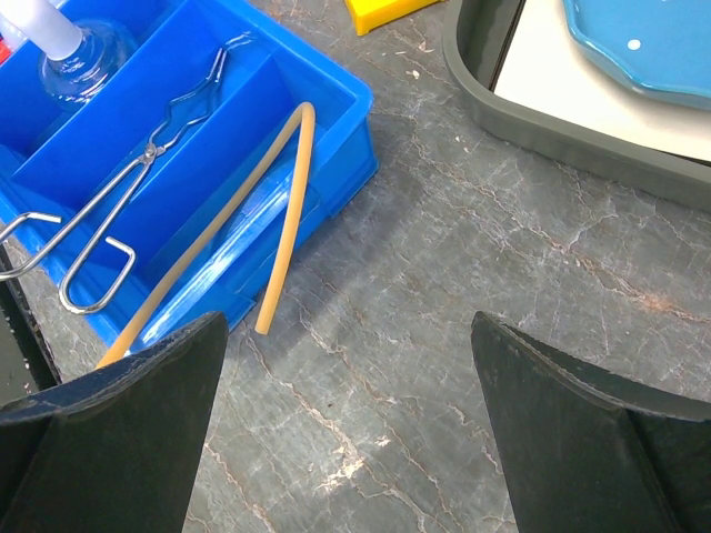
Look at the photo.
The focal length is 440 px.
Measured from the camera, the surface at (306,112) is 9.8in away.
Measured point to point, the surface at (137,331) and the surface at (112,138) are 7.0in apart.
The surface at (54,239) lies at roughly 9.6in from the camera.
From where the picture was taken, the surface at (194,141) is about 11.0in away.
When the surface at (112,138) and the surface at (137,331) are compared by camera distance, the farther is the surface at (112,138).
